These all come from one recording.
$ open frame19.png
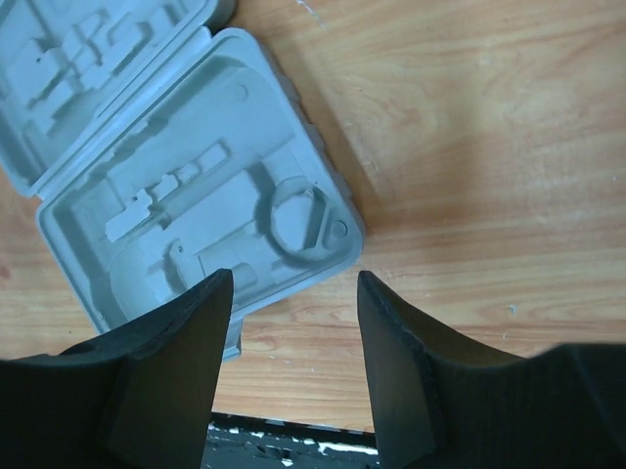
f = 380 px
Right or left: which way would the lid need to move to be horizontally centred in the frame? right
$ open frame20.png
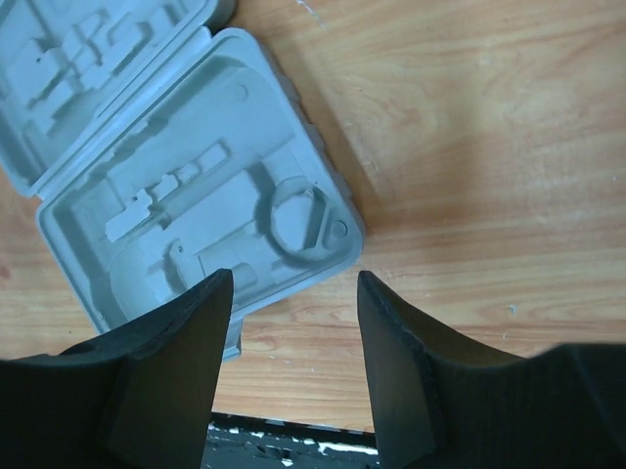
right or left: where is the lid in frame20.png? left
